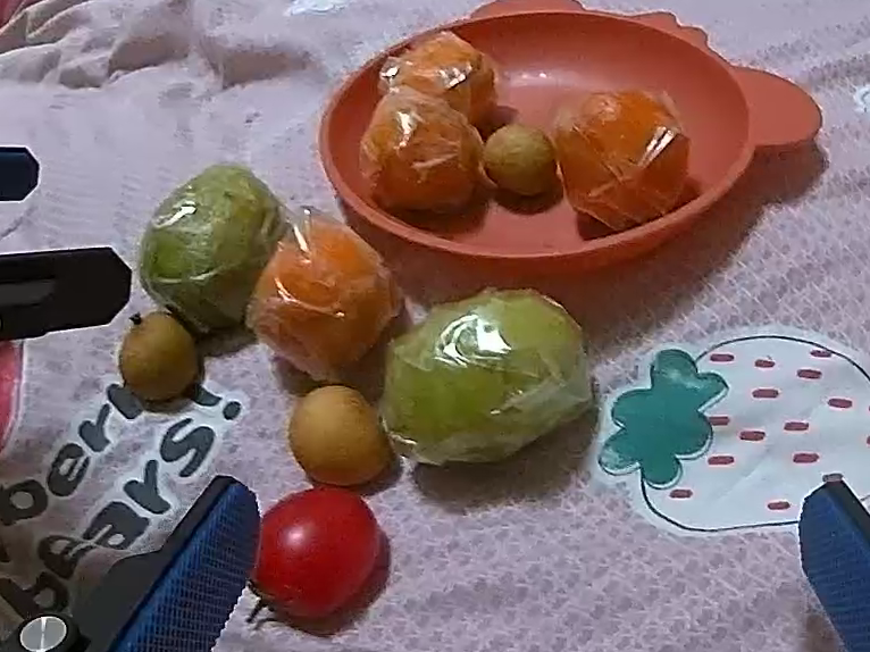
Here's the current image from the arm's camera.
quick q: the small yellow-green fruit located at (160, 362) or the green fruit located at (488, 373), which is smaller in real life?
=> the small yellow-green fruit
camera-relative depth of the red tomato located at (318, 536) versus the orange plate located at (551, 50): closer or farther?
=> closer
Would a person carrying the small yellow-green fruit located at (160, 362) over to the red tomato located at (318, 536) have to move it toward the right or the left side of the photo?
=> right
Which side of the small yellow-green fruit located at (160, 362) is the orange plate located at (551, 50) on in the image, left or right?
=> right
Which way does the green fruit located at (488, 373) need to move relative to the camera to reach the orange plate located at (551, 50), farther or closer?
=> farther
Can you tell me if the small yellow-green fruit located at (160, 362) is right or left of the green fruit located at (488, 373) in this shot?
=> left
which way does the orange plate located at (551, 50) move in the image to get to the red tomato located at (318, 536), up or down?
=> down
